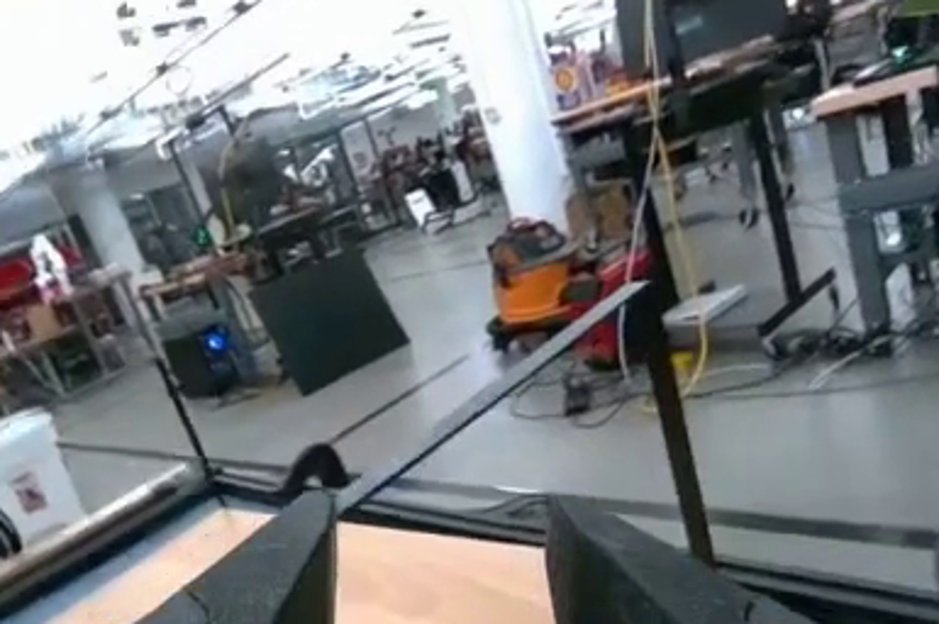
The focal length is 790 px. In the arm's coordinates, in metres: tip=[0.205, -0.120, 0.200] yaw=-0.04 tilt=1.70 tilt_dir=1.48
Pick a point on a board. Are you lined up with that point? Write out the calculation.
Board: at (432, 620)
Spot straight below the gripper: below the image
Offset right in the image ~ -0.039 m
Offset up in the image ~ 0.261 m
Image right, in the arm's axes = (cos(yaw), sin(yaw)) = (cos(-0.04), sin(-0.04)) = (0.999, -0.040)
Image up, in the arm's axes = (-sin(yaw), cos(yaw)) = (0.040, 0.999)
Move = offset right * image right + offset up * image up = -0.039 * (0.999, -0.040) + 0.261 * (0.040, 0.999) = (-0.029, 0.262) m
New position = tip + move = (0.205, -0.120) + (-0.029, 0.262) = (0.176, 0.142) m
Distance to move = sqrt((-0.029)**2 + 0.262**2) = 0.264 m
Lined up (within 0.02 m)? 0.264 >= 0.02, so no
